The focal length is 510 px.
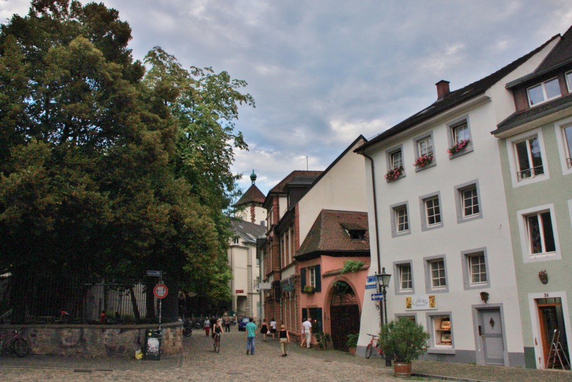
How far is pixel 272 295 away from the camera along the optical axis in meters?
38.4

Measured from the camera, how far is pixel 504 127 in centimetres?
1620

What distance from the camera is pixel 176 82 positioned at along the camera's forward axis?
88.9 ft

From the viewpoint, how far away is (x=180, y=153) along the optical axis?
25484 mm

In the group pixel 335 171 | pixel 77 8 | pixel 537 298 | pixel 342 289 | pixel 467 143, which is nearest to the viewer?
pixel 537 298

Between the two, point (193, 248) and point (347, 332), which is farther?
point (347, 332)

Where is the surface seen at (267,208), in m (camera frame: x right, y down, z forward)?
(-1.61, 1.49, 43.97)

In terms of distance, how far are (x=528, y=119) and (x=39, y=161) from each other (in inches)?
584

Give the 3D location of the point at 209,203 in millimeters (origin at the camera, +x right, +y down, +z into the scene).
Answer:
(-4034, 680, 26969)

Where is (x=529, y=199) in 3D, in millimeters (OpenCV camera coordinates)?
(7476, 275, 15664)

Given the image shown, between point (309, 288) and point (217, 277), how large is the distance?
77.8 feet

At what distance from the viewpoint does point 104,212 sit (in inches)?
666

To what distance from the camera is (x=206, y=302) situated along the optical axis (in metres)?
66.4

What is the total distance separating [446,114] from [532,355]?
8.64 meters

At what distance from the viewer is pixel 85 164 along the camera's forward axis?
1716cm

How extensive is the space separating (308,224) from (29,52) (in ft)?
55.1

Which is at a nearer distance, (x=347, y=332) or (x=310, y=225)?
(x=347, y=332)

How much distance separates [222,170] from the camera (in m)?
28.6

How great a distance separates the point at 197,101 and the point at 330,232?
10.2 m

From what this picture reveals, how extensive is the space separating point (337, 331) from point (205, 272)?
7479 millimetres

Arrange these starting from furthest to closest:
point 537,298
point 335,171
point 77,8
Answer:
point 335,171 → point 77,8 → point 537,298

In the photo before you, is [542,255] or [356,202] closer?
[542,255]

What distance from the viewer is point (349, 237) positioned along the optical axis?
28047 mm
